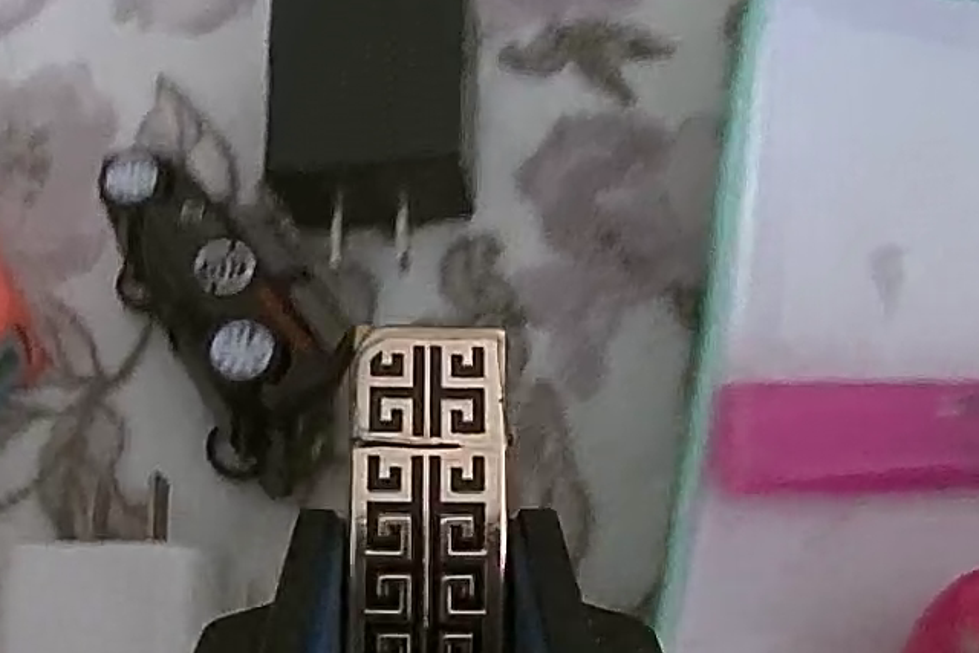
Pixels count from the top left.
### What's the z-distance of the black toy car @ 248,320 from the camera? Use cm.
Approximately 15.5 cm.

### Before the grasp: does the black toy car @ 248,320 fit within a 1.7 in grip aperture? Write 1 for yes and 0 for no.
1

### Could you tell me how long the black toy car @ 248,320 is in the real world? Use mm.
Around 67 mm long.

